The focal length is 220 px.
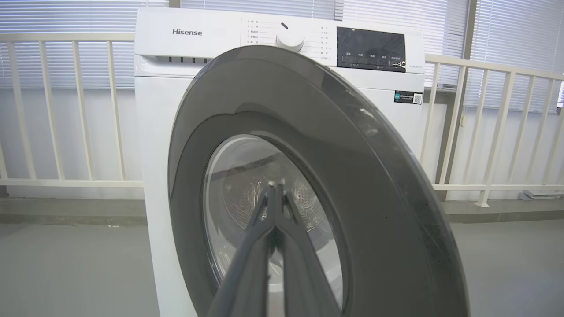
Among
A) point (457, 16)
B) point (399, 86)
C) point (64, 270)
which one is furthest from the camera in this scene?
point (457, 16)

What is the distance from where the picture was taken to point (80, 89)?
106.2cm

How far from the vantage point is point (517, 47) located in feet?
4.03

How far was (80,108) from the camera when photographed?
3.554ft

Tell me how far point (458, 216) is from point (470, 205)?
0.18m

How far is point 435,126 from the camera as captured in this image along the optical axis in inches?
51.75

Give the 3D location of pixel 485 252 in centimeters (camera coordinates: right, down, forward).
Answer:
(99.3, 48.7, 102.0)

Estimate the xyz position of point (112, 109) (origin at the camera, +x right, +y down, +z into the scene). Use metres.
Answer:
(-0.857, -0.215, 1.120)

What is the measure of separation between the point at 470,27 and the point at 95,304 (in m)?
2.12

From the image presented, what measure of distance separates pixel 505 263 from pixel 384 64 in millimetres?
1166

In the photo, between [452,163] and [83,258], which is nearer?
[83,258]

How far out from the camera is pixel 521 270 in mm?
882

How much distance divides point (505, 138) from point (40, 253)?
99.71 inches

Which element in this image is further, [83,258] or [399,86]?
[83,258]

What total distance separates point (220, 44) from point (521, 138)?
1.81 metres

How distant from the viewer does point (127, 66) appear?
1.07 meters

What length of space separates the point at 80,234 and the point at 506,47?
2.58 m

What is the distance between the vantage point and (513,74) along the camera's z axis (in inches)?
44.34

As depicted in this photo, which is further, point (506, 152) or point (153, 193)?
point (506, 152)

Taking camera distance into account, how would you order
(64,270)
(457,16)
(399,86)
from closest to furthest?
(399,86) < (64,270) < (457,16)

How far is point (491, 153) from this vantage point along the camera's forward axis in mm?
1268

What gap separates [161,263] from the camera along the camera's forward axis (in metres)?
0.50

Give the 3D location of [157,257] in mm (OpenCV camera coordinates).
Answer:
(-273, 239, 493)
